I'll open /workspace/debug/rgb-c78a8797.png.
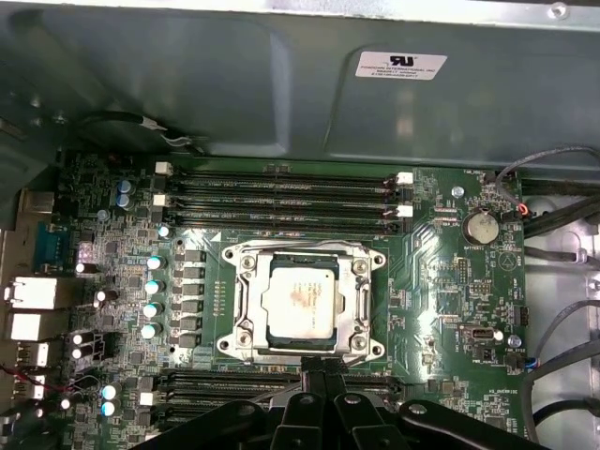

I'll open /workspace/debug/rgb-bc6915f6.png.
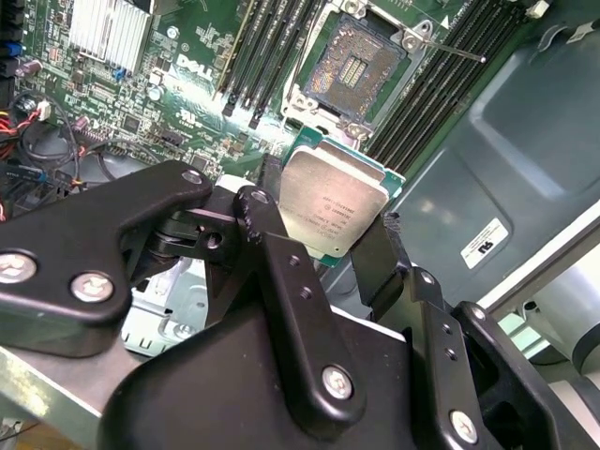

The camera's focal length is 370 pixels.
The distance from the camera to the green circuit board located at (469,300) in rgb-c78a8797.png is nine inches.
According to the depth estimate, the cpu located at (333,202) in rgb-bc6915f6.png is six inches from the camera.
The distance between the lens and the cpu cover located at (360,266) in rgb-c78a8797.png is nine inches.
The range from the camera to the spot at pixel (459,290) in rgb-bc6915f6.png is eight inches.
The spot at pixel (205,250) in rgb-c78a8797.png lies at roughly nine inches from the camera.
